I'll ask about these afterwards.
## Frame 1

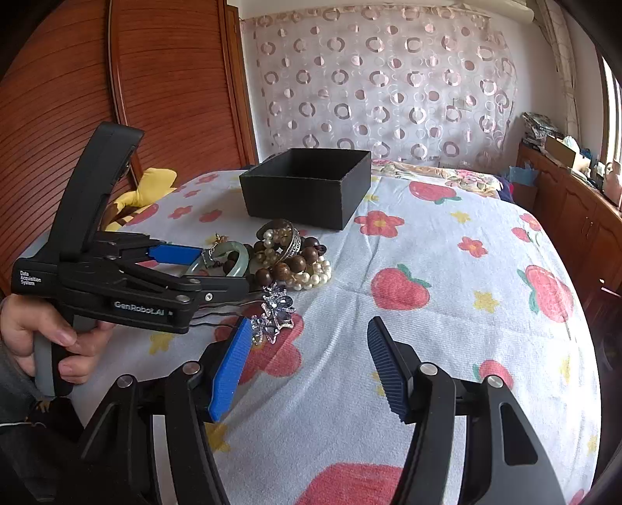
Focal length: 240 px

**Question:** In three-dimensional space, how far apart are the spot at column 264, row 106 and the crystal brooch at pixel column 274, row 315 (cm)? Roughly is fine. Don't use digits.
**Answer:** two hundred thirty-eight centimetres

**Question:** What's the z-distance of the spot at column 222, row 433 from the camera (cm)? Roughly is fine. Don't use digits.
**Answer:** eleven centimetres

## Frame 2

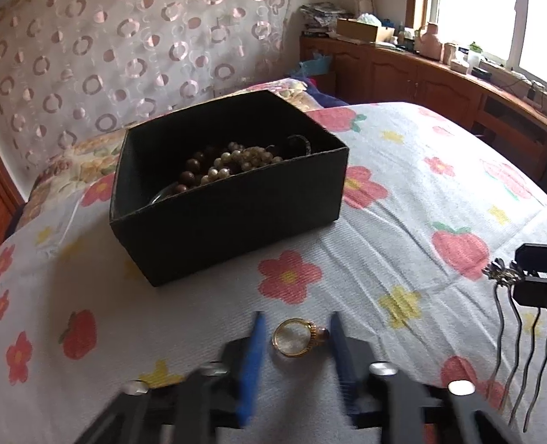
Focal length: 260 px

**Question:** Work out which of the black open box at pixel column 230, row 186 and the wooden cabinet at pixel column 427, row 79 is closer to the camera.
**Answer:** the black open box

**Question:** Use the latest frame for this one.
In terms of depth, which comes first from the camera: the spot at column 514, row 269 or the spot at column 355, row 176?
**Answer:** the spot at column 514, row 269

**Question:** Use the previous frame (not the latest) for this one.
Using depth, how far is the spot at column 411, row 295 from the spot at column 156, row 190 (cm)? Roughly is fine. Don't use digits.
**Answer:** seventy-seven centimetres

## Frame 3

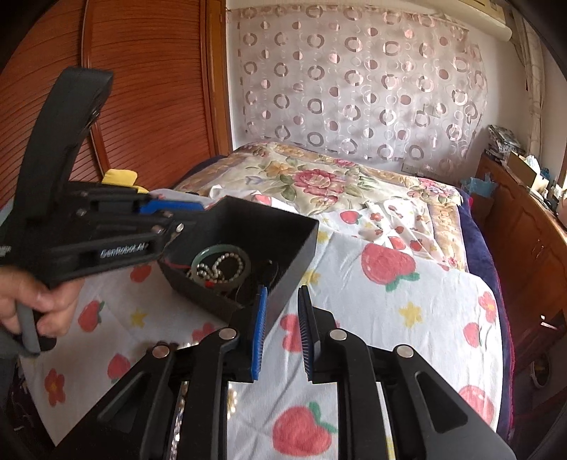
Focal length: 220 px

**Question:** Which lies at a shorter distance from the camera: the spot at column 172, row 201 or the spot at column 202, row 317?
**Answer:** the spot at column 172, row 201

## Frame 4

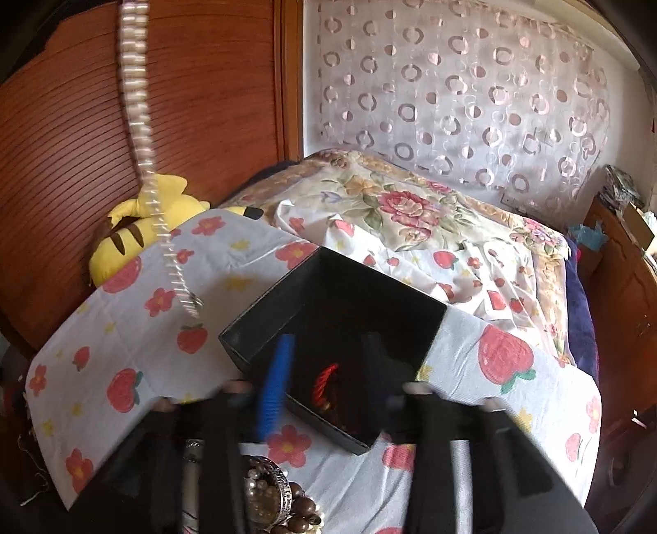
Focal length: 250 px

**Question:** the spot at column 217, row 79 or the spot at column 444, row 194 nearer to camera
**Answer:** the spot at column 217, row 79

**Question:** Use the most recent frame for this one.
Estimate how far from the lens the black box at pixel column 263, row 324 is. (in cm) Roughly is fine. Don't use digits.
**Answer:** twenty-one centimetres

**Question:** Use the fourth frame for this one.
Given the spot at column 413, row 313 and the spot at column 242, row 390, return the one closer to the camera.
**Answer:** the spot at column 242, row 390

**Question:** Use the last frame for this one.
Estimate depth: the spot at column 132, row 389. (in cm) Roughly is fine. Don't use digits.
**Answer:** eighteen centimetres

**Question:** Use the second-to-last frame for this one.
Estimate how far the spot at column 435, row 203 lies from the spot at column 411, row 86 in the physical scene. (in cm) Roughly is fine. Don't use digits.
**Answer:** one hundred sixteen centimetres

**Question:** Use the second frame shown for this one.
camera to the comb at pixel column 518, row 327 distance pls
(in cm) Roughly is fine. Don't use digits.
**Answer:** ten centimetres

